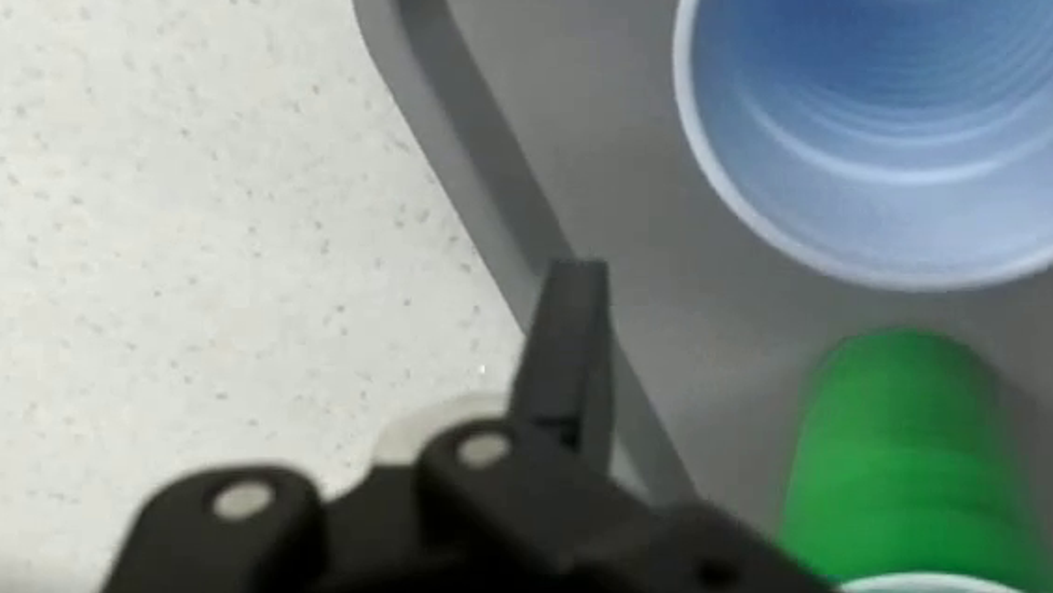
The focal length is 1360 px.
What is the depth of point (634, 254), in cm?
40.0
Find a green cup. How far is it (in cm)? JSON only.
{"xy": [910, 523], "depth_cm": 31.6}
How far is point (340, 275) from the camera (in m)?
0.414
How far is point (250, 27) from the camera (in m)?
0.378
